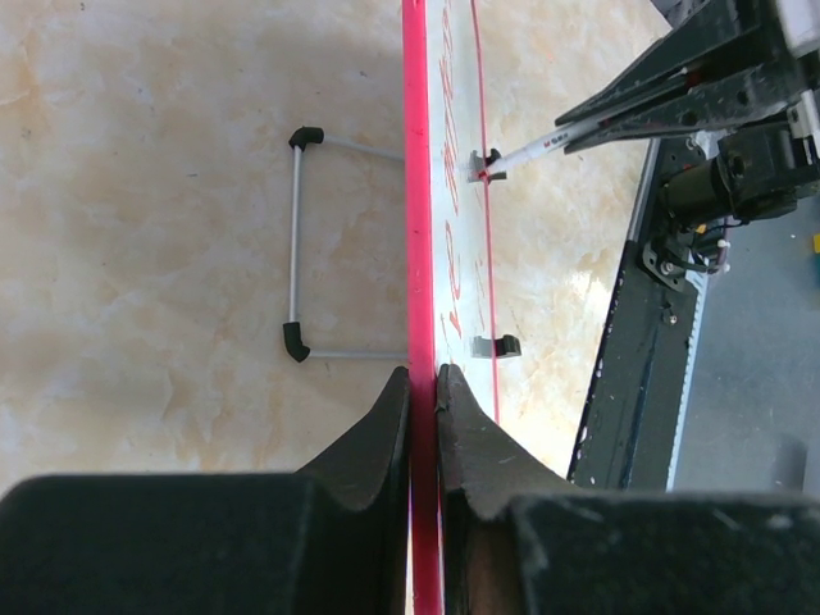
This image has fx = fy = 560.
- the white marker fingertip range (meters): 0.228
